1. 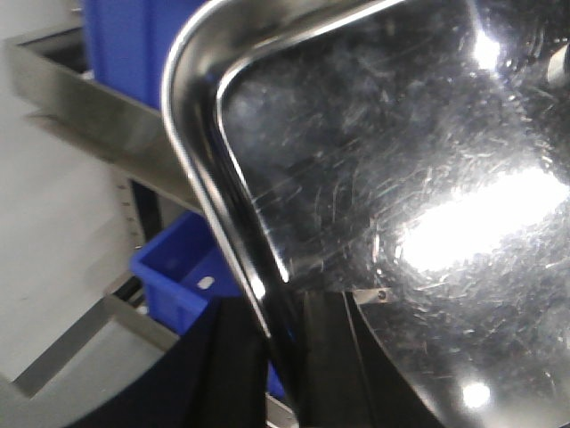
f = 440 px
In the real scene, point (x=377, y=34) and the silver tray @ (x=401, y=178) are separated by 4.9 centimetres, point to point.
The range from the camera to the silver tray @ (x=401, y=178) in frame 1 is 14.8 centimetres.
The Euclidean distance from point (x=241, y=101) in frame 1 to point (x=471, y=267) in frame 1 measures 9.6 centimetres.
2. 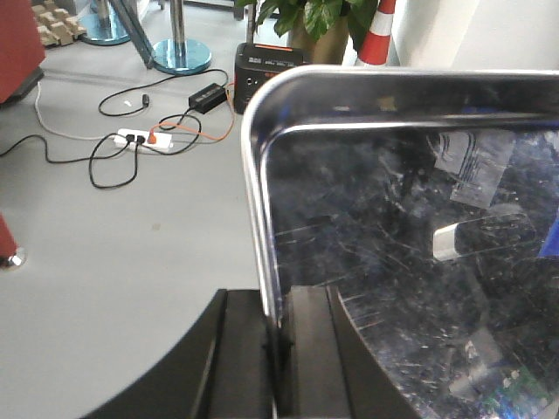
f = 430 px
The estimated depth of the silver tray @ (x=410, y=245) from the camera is 22.3 centimetres.
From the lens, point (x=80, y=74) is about 202.2 centimetres away.
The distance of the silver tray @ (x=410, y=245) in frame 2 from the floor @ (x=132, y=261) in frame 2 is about 123.2 centimetres.
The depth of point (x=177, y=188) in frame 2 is 156.7 centimetres.
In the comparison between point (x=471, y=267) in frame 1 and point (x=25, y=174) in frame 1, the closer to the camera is point (x=471, y=267) in frame 1.
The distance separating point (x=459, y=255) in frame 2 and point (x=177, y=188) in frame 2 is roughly 140.8 centimetres.
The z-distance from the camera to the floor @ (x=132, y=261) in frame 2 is 133.6 centimetres.
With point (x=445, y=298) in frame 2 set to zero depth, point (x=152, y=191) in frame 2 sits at 133.2 centimetres.
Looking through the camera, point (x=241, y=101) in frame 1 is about 14.4 centimetres away.
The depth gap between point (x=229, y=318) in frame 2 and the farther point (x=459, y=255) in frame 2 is 12.3 centimetres.
